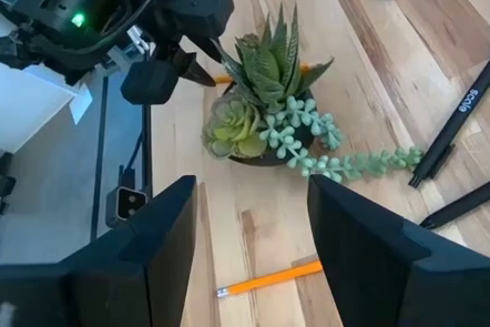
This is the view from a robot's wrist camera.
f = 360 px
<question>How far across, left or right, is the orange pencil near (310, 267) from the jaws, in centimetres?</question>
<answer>6 cm to the right</answer>
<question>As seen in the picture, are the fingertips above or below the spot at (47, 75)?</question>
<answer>below</answer>
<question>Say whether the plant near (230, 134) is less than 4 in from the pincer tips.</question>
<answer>no</answer>
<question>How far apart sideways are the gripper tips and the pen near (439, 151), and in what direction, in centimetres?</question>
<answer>15 cm to the right</answer>
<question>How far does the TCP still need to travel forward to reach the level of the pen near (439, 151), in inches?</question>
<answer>roughly 6 in</answer>
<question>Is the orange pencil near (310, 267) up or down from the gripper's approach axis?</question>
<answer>down</answer>
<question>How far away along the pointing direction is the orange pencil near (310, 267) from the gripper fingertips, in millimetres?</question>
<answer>roughly 143 mm</answer>
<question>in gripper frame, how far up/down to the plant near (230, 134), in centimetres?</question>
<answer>6 cm down</answer>
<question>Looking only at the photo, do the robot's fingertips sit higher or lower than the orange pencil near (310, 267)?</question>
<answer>higher</answer>
